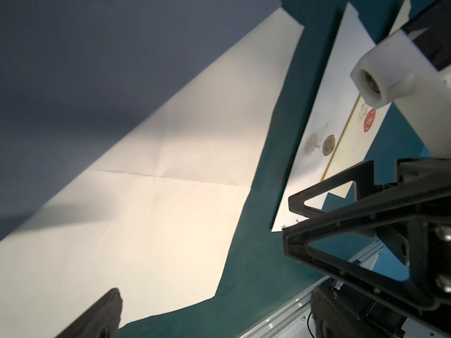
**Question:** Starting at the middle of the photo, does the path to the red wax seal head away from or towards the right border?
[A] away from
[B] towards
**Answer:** [B] towards

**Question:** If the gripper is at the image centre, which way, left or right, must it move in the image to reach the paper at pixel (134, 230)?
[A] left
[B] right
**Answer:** [A] left

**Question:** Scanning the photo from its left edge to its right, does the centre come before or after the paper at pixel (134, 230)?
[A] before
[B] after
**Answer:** [B] after

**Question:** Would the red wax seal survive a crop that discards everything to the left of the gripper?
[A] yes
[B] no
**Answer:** [A] yes

